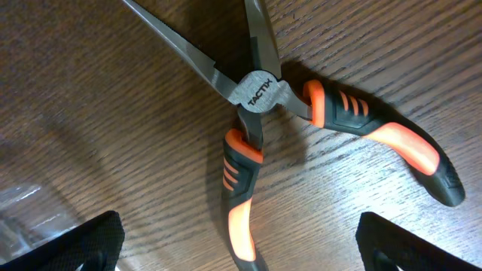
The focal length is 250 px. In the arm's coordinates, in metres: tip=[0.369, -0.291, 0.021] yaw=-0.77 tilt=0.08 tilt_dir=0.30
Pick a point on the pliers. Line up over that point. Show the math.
Pliers: pixel (337, 111)
Where the gripper would land: (237, 205)
Error right in the picture ≈ 0.037 m
Error up in the picture ≈ 0.042 m
Picture right, in the arm's axes = (cos(yaw), sin(yaw)) = (cos(-0.77), sin(-0.77)) = (0.718, -0.696)
Picture up, in the arm's axes = (-sin(yaw), cos(yaw)) = (0.696, 0.718)
Move = error right × picture right + error up × picture up = 0.037 × (0.718, -0.696) + 0.042 × (0.696, 0.718) = (0.056, 0.004) m
New position = tip + move = (0.369, -0.291) + (0.056, 0.004) = (0.425, -0.287) m
Distance to move = √(0.056² + 0.004²) = 0.056 m
Already lined up (within 0.02 m)? 0.056 ≥ 0.02, so no
